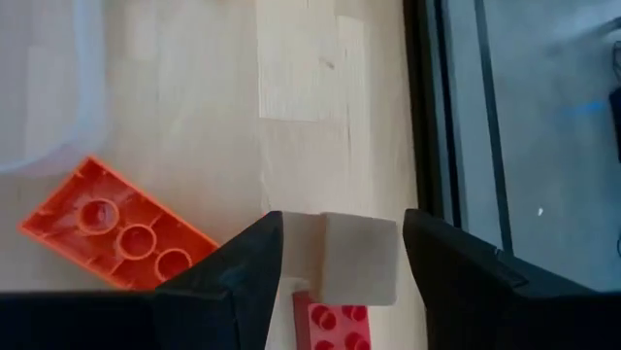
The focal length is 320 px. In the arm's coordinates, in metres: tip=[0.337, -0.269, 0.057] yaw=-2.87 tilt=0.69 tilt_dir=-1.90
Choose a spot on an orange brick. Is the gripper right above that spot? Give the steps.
Orange brick: pixel (115, 228)
Going straight down, the gripper lands at: (340, 229)
Error right in the image ≈ -0.071 m
Error up in the image ≈ 0.000 m
Image right, in the arm's axes = (cos(yaw), sin(yaw)) = (cos(-2.87), sin(-2.87)) = (-0.963, -0.268)
Image up, in the arm's axes = (-sin(yaw), cos(yaw)) = (0.268, -0.963)
Move = error right * image right + error up * image up = -0.071 * (-0.963, -0.268) + 0.000 * (0.268, -0.963) = (0.068, 0.019) m
Goal = tip + move = (0.337, -0.269) + (0.068, 0.019) = (0.405, -0.250) m
Length of the move = sqrt(0.068^2 + 0.019^2) = 0.071 m
Lined up (within 0.02 m)? 0.071 >= 0.02, so no
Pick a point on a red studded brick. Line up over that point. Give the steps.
Red studded brick: pixel (330, 321)
Going straight down, the gripper lands at: (340, 229)
Error right in the image ≈ 0.016 m (measured parallel to the ground, though from here the point appears left of the landing spot)
Error up in the image ≈ -0.040 m
Image right, in the arm's axes = (cos(yaw), sin(yaw)) = (cos(-2.87), sin(-2.87)) = (-0.963, -0.268)
Image up, in the arm's axes = (-sin(yaw), cos(yaw)) = (0.268, -0.963)
Move = error right * image right + error up * image up = 0.016 * (-0.963, -0.268) + (-0.040) * (0.268, -0.963) = (-0.026, 0.034) m
Goal = tip + move = (0.337, -0.269) + (-0.026, 0.034) = (0.311, -0.235) m
Length of the move = sqrt((-0.026)^2 + 0.034^2) = 0.043 m
Already lined up (within 0.02 m)? 0.043 >= 0.02, so no
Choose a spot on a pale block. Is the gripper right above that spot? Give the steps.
Pale block: pixel (359, 258)
Going straight down, the gripper lands at: (340, 229)
Error right in the image ≈ 0.007 m
Error up in the image ≈ -0.009 m
Image right, in the arm's axes = (cos(yaw), sin(yaw)) = (cos(-2.87), sin(-2.87)) = (-0.963, -0.268)
Image up, in the arm's axes = (-sin(yaw), cos(yaw)) = (0.268, -0.963)
Move = error right * image right + error up * image up = 0.007 * (-0.963, -0.268) + (-0.009) * (0.268, -0.963) = (-0.009, 0.007) m
Goal = tip + move = (0.337, -0.269) + (-0.009, 0.007) = (0.328, -0.262) m
Length of the move = sqrt((-0.009)^2 + 0.007^2) = 0.011 m
Lined up (within 0.02 m)? 0.011 < 0.02, so yes
